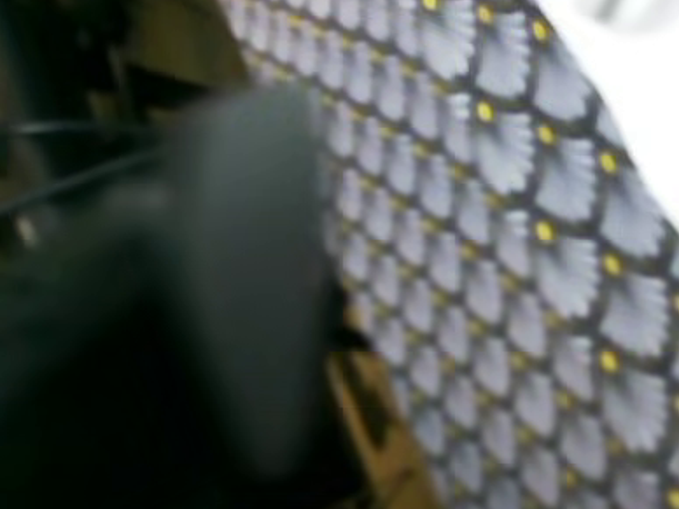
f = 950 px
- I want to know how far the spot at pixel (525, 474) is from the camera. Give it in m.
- roughly 0.326 meters
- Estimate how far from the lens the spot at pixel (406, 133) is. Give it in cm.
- roughly 33.8 centimeters
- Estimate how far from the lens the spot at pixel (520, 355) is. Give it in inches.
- roughly 11.9 inches
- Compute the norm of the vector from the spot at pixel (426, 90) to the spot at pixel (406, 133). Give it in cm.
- roughly 3.0 centimeters
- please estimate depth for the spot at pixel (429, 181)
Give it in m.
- roughly 0.331 meters
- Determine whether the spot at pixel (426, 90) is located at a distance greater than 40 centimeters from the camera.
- no
